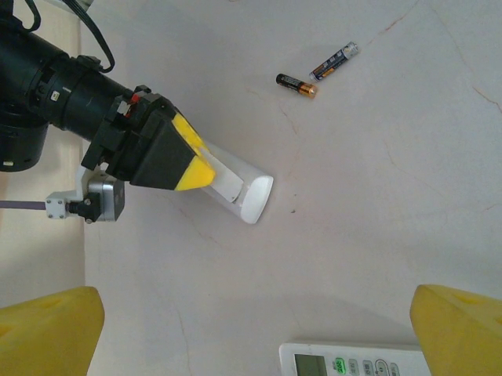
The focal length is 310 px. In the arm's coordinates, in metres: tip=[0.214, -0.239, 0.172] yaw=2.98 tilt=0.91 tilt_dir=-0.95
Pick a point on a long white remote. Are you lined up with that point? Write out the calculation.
Long white remote: pixel (302, 358)
Where the gripper would land, going straight down: (412, 262)
Error right in the picture ~ -0.081 m
Error up in the picture ~ -0.075 m
Picture right, in the arm's axes = (cos(yaw), sin(yaw)) = (cos(2.98), sin(2.98)) = (-0.987, 0.161)
Picture up, in the arm's axes = (-sin(yaw), cos(yaw)) = (-0.161, -0.987)
Move = error right * picture right + error up * picture up = -0.081 * (-0.987, 0.161) + (-0.075) * (-0.161, -0.987) = (0.092, 0.061) m
Target = tip + move = (0.214, -0.239) + (0.092, 0.061) = (0.306, -0.178) m
Length of the move = sqrt(0.092**2 + 0.061**2) = 0.110 m
Lined up (within 0.02 m)? 0.110 >= 0.02, so no
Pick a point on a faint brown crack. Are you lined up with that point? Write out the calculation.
Faint brown crack: pixel (474, 88)
Where the gripper would land, going straight down: (412, 262)
Error right in the picture ~ 0.045 m
Error up in the picture ~ 0.110 m
Picture right, in the arm's axes = (cos(yaw), sin(yaw)) = (cos(2.98), sin(2.98)) = (-0.987, 0.161)
Picture up, in the arm's axes = (-sin(yaw), cos(yaw)) = (-0.161, -0.987)
Move = error right * picture right + error up * picture up = 0.045 * (-0.987, 0.161) + 0.110 * (-0.161, -0.987) = (-0.062, -0.101) m
Target = tip + move = (0.214, -0.239) + (-0.062, -0.101) = (0.152, -0.340) m
Length of the move = sqrt((-0.062)**2 + (-0.101)**2) = 0.119 m
Lined up (within 0.02 m)? 0.119 >= 0.02, so no
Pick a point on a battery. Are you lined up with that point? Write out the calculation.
Battery: pixel (326, 68)
Where the gripper would land, going straight down: (412, 262)
Error right in the picture ~ -0.050 m
Error up in the picture ~ 0.156 m
Picture right, in the arm's axes = (cos(yaw), sin(yaw)) = (cos(2.98), sin(2.98)) = (-0.987, 0.161)
Picture up, in the arm's axes = (-sin(yaw), cos(yaw)) = (-0.161, -0.987)
Move = error right * picture right + error up * picture up = -0.050 * (-0.987, 0.161) + 0.156 * (-0.161, -0.987) = (0.024, -0.162) m
Target = tip + move = (0.214, -0.239) + (0.024, -0.162) = (0.238, -0.401) m
Length of the move = sqrt(0.024**2 + (-0.162)**2) = 0.164 m
Lined up (within 0.02 m)? 0.164 >= 0.02, so no
